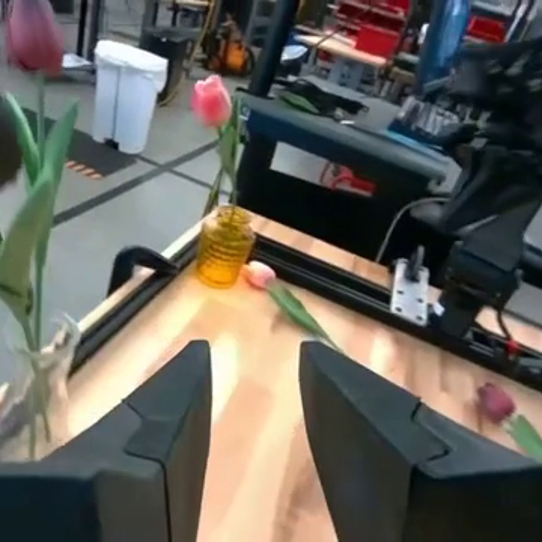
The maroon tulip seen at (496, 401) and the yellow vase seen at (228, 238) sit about 14.7 in from each other.
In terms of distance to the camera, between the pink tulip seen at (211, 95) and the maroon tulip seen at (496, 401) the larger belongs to the maroon tulip.
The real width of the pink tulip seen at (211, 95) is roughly 1.3 in.
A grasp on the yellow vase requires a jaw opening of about 2.7 in.
